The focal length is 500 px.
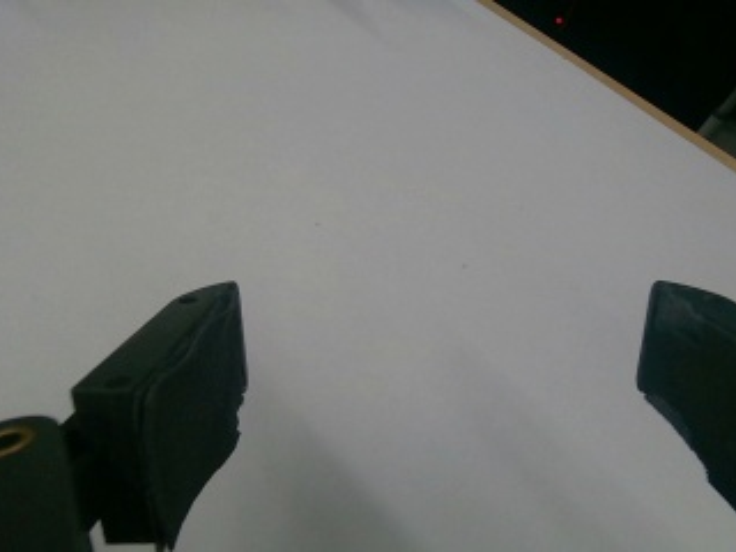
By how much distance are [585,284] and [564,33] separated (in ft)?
6.166

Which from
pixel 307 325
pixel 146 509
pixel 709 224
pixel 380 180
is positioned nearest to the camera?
pixel 146 509

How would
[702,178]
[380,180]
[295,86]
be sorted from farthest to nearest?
1. [702,178]
2. [295,86]
3. [380,180]

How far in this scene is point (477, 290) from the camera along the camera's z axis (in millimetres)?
195

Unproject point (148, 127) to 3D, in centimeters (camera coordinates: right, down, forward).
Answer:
(-8.9, -6.0, 20.7)

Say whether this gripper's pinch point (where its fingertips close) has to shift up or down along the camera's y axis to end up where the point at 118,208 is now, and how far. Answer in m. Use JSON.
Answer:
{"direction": "up", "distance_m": 0.030}

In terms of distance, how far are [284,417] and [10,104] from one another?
0.162 metres

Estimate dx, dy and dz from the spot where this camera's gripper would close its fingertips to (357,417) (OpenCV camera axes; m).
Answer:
(-0.018, 0.035, 0.034)

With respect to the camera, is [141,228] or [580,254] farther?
[580,254]

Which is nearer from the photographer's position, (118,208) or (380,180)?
(118,208)

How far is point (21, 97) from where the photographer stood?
19.9cm

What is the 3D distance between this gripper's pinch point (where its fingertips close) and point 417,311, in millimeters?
68

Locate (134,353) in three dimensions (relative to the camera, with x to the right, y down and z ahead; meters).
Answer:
(-0.032, 0.011, 0.070)

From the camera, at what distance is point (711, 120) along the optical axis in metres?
1.367

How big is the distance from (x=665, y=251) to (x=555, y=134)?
0.103 metres

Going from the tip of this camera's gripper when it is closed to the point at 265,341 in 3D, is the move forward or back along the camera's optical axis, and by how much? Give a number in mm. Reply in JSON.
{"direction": "forward", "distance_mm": 43}

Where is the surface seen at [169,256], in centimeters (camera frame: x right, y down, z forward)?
(-6.5, -0.6, 16.7)

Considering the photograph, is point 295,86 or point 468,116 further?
point 468,116

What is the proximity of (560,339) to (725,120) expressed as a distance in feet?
5.175

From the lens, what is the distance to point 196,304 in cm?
8.6

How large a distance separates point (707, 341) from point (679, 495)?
10.9 centimetres

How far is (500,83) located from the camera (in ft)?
1.115

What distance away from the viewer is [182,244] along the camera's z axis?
0.172 meters

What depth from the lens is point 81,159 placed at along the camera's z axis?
18.6 cm

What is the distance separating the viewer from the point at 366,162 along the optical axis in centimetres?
23.3

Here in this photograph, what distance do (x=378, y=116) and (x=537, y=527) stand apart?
206 mm

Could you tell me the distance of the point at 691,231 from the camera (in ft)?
0.898
